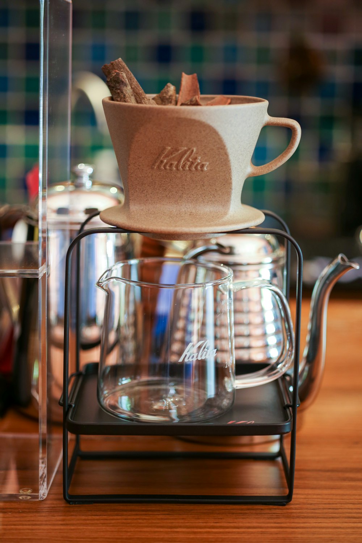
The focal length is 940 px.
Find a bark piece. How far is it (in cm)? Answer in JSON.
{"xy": [130, 79], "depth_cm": 72.7}
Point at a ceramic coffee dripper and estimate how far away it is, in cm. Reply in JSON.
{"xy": [188, 165], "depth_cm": 68.9}
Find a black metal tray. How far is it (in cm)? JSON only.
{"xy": [235, 421], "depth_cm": 72.9}
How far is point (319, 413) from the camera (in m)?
0.904
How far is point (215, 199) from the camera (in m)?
0.703
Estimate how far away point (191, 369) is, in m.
0.718
